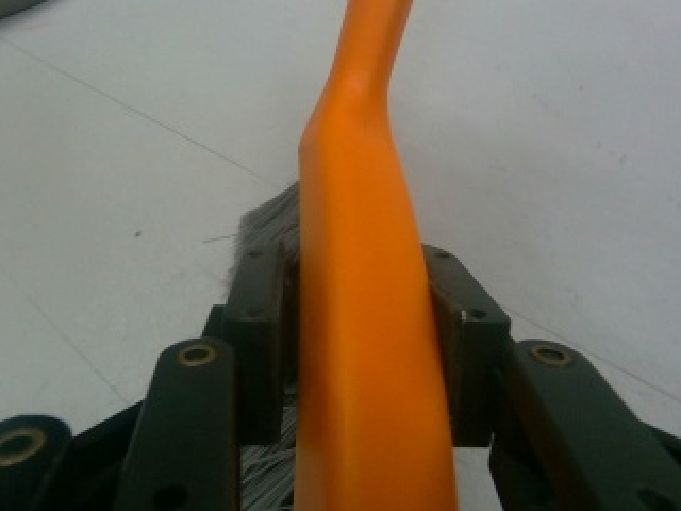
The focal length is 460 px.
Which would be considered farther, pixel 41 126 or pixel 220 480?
pixel 41 126

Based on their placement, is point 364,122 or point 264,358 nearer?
point 264,358

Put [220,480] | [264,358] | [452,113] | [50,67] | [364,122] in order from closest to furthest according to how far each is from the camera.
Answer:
[220,480]
[264,358]
[364,122]
[452,113]
[50,67]

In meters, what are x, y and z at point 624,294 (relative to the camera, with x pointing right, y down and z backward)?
(0.081, 0.011, -0.139)

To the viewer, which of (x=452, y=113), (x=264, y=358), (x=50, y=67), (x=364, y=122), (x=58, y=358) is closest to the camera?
(x=264, y=358)

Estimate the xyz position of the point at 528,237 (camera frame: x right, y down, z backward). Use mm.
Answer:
(60, -6, -153)

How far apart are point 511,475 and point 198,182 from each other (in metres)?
0.157

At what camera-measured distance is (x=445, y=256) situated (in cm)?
10.0

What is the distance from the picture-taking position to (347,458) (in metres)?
0.067

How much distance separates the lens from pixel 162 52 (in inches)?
9.47

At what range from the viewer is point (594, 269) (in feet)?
0.475

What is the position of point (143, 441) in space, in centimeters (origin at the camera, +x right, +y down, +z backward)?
(-2.2, 2.1, -5.1)

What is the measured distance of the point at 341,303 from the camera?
83 millimetres

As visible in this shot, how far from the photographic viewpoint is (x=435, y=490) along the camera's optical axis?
2.64 inches

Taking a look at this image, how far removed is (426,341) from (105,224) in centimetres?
15.2

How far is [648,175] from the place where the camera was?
0.160m

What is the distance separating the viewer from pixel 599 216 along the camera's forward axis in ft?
0.506

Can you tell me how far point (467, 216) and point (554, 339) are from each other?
4.8 centimetres

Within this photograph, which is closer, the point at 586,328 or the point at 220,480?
the point at 220,480

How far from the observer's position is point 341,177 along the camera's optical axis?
10.5cm

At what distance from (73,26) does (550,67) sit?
0.269m

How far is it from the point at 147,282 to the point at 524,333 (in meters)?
0.127

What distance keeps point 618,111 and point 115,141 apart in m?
0.208
